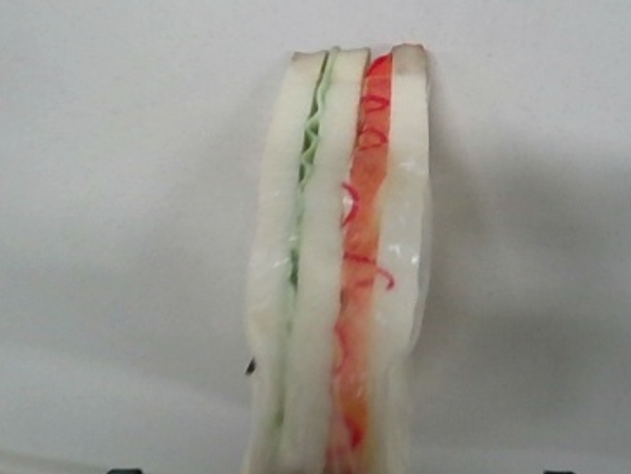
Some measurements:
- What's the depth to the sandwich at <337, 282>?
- ~188 mm
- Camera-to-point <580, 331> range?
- ~247 mm
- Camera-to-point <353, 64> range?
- ~228 mm
